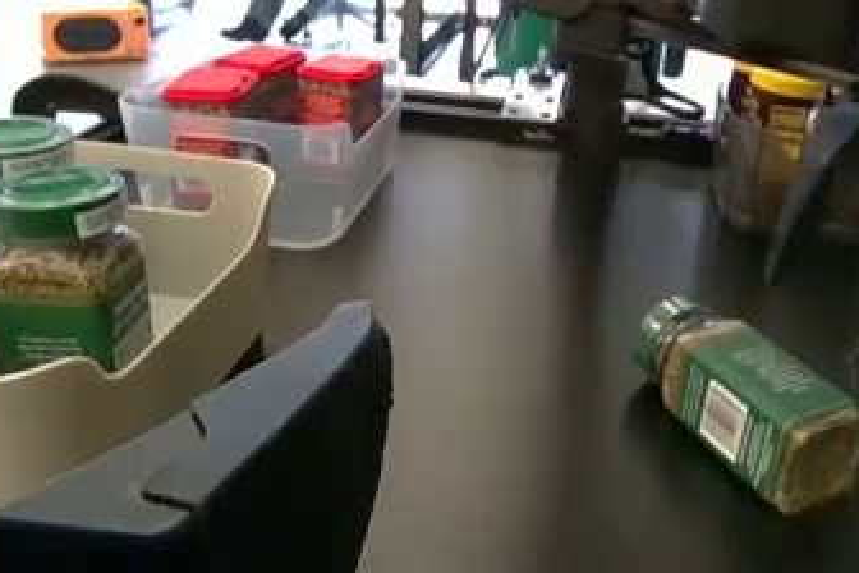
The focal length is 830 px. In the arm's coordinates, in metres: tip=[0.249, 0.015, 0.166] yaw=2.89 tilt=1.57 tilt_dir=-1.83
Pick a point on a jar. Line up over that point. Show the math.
Jar: at (755, 405)
Spot straight below the gripper: below the picture
Offset right in the picture ~ 0.088 m
Offset up in the picture ~ 0.192 m
Picture right, in the arm's axes = (cos(yaw), sin(yaw)) = (cos(2.89), sin(2.89)) = (-0.969, 0.249)
Picture up, in the arm's axes = (-sin(yaw), cos(yaw)) = (-0.249, -0.969)
Move = offset right * picture right + offset up * picture up = 0.088 * (-0.969, 0.249) + 0.192 * (-0.249, -0.969) = (-0.133, -0.164) m
New position = tip + move = (0.249, 0.015) + (-0.133, -0.164) = (0.116, -0.149) m
Distance to move = sqrt((-0.133)**2 + (-0.164)**2) = 0.211 m
Lined up already (within 0.02 m)? 0.211 >= 0.02, so no
